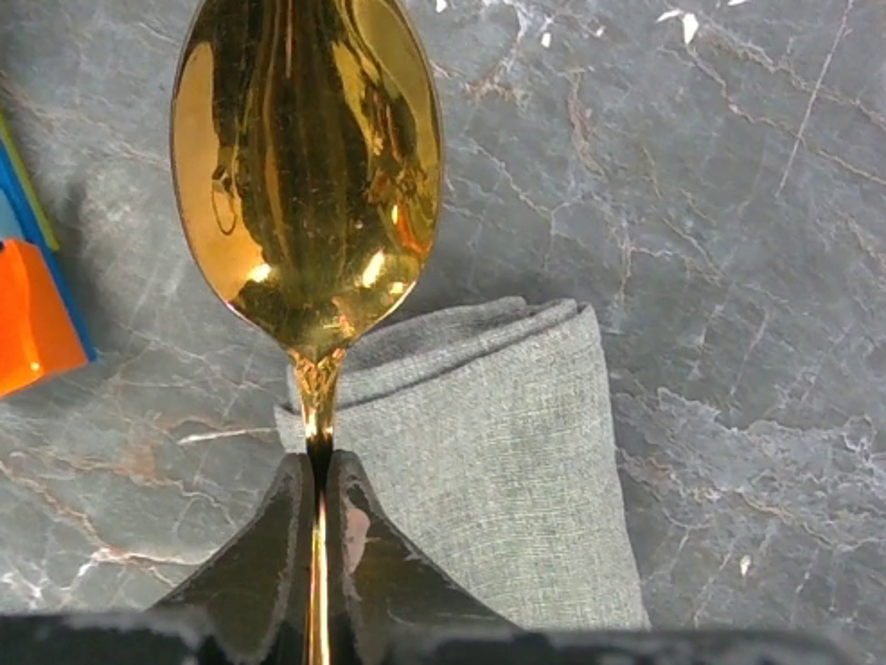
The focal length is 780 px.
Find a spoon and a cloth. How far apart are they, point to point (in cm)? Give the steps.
Spoon: pixel (304, 105), depth ≈ 11.5 cm
Cloth: pixel (473, 421), depth ≈ 19.1 cm
Offset across the image ≈ 6.4 cm
Depth offset = 19.1 - 11.5 = 7.6 cm
Distance = sqrt(offset across the image^2 + depth offset^2) = sqrt(6.4^2 + 7.6^2) = 9.9 cm
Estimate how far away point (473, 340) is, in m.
0.183
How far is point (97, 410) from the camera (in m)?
0.214
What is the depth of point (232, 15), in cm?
11.5
